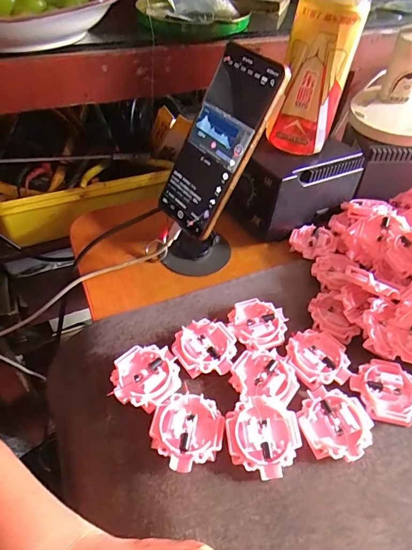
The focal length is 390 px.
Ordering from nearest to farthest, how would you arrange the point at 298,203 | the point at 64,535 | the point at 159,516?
the point at 64,535 → the point at 159,516 → the point at 298,203

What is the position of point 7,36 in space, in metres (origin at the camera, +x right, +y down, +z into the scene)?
(-0.166, -0.200, 0.323)

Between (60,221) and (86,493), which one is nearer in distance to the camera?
(86,493)

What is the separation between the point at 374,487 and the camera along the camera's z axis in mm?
275

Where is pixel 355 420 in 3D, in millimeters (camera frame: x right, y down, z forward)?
(114, 111, 293)

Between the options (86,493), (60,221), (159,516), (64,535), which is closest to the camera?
(64,535)

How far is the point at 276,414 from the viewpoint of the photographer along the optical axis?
29.0cm

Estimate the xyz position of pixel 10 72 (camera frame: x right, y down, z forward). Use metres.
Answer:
(-0.188, -0.194, 0.370)

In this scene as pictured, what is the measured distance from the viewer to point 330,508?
0.870 feet

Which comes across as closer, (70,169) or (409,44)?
(409,44)

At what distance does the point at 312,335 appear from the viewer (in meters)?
0.351

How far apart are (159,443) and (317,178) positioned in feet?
1.034

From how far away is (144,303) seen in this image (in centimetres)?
38.6

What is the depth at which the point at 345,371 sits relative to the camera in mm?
328

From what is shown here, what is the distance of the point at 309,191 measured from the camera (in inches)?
16.94

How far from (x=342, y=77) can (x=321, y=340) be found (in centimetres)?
26.6

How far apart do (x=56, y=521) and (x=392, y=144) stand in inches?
20.00

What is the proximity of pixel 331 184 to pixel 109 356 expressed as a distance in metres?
0.308

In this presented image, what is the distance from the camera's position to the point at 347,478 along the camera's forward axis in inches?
10.94

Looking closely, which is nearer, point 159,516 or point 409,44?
point 159,516

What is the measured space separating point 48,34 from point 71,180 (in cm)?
23.7

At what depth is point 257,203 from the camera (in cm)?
44.5

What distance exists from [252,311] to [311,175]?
0.168 m
